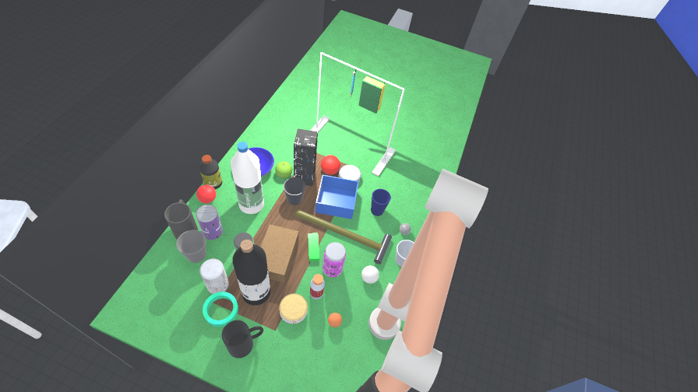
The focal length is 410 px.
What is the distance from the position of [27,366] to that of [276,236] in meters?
1.327

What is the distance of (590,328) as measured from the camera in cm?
208.8

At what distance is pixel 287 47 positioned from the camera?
2015 mm

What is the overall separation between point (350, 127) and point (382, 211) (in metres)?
0.459

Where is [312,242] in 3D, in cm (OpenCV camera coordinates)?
(-12.2, 15.7, 137.3)

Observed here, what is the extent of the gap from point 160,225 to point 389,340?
0.935 meters

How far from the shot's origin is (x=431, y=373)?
653mm

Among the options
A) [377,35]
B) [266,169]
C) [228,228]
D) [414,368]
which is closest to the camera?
[414,368]

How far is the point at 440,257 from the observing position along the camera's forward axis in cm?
65.2

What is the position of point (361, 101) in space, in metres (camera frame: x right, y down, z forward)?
(0.042, -0.332, 1.426)

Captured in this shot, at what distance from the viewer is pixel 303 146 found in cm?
135.7

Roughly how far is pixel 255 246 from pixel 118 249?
577 millimetres

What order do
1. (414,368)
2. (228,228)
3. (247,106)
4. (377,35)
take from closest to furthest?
(414,368), (228,228), (247,106), (377,35)

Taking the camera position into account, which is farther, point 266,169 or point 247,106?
point 247,106

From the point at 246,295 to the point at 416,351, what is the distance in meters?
0.666

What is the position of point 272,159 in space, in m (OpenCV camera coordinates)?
(-0.290, -0.140, 1.535)

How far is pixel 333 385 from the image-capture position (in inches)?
44.99

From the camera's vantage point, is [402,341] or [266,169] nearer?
[402,341]

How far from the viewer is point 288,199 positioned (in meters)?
1.447

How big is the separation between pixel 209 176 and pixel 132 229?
0.305 meters

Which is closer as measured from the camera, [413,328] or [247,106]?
[413,328]

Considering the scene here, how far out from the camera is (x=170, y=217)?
51.84 inches

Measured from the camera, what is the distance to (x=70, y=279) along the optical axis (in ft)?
3.859
